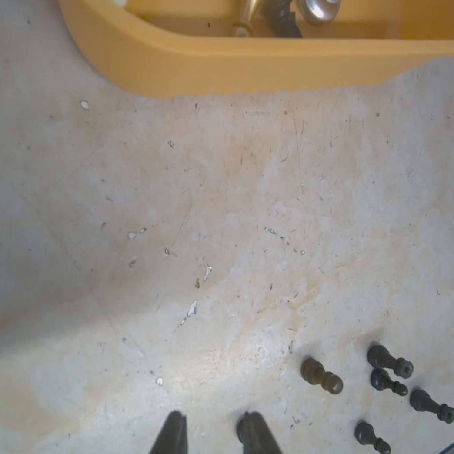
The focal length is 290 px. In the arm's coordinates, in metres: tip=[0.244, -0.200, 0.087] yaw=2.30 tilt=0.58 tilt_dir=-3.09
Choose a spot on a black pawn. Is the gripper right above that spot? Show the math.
Black pawn: at (366, 438)
Spot straight below the gripper: (153, 345)
Offset right in the image: about 0.159 m
Offset up in the image: about -0.083 m
Image right, in the arm's axes = (cos(yaw), sin(yaw)) = (cos(2.30), sin(2.30)) = (-0.666, 0.746)
Image up, in the arm's axes = (-sin(yaw), cos(yaw)) = (-0.746, -0.666)
Move = offset right * image right + offset up * image up = 0.159 * (-0.666, 0.746) + (-0.083) * (-0.746, -0.666) = (-0.044, 0.174) m
Target = tip + move = (0.244, -0.200) + (-0.044, 0.174) = (0.200, -0.026) m
Length of the move = sqrt((-0.044)^2 + 0.174^2) = 0.179 m
Lined up (within 0.02 m)? 0.179 >= 0.02, so no
